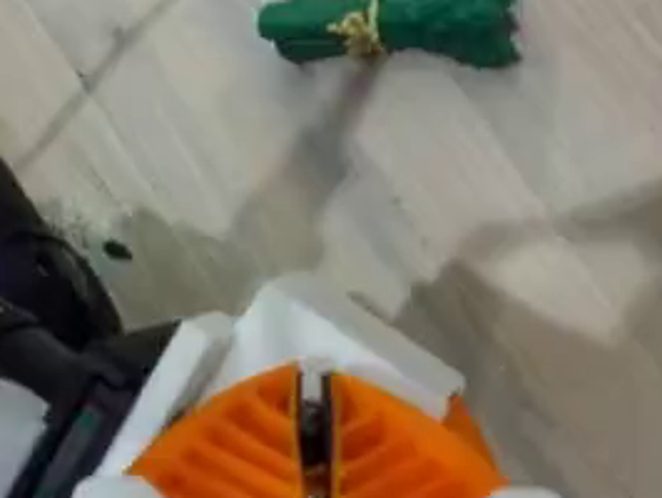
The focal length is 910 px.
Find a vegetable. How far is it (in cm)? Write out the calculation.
Position in the image: (394, 23)
Edge pixels: (255, 19), (516, 19)
Apparent size = 516 - 255 = 261 px
Actual size: about 10.1 cm
Depth = focal length * actual size / apparent size = 910 * 10.1 / 261 = 35.2 cm
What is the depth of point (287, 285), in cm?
21.2
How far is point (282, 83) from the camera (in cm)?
39.2
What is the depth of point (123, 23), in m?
0.414
